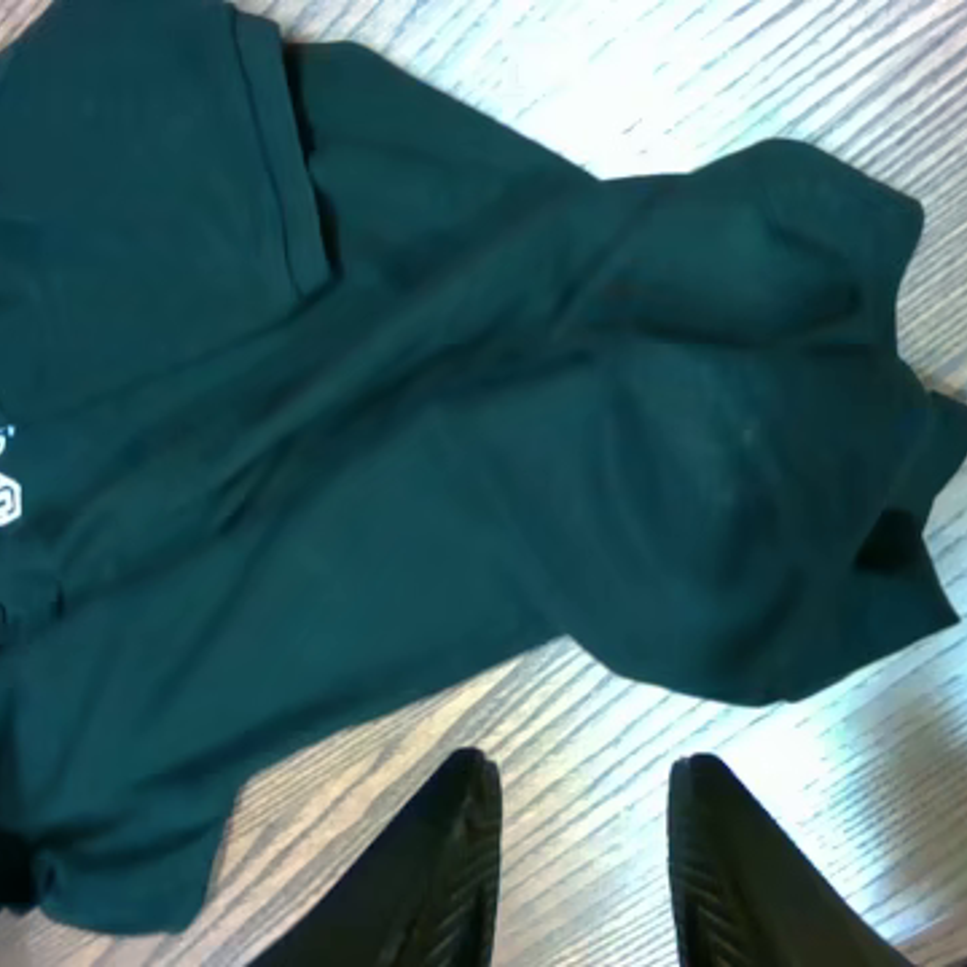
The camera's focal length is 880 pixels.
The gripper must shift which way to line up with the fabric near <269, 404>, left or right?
left

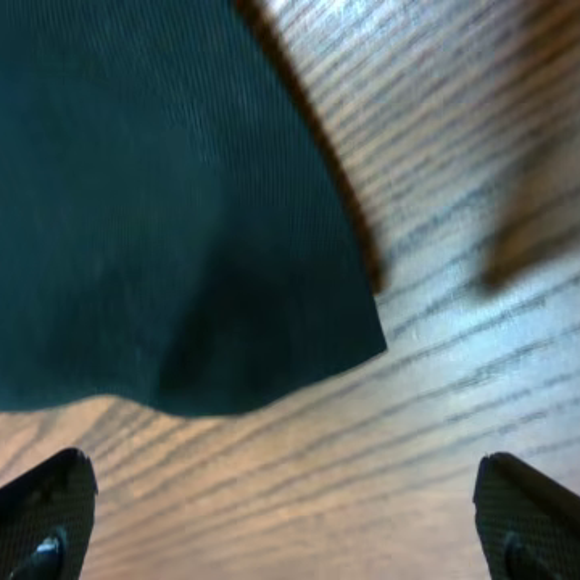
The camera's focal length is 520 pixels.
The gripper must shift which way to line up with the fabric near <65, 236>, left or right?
left

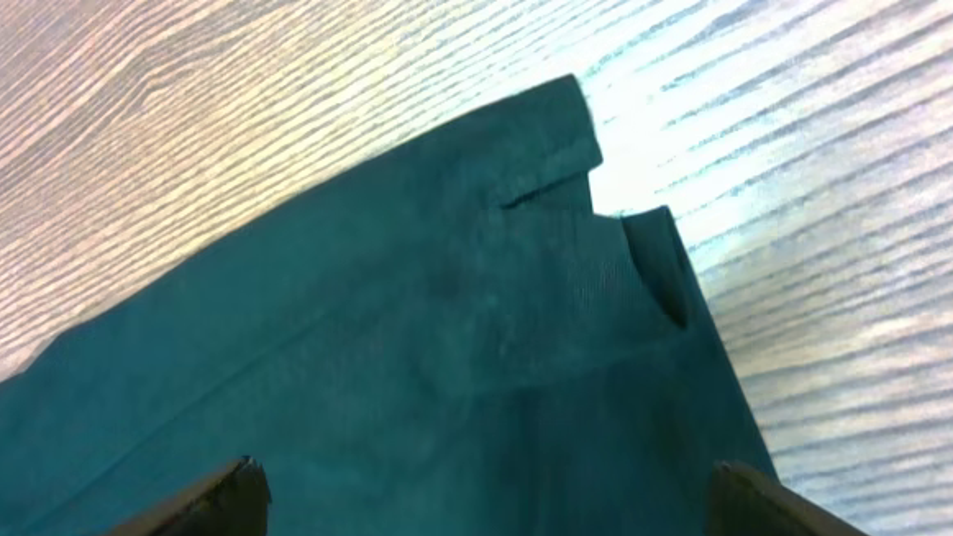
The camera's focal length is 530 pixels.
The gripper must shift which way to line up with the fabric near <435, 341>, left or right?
left

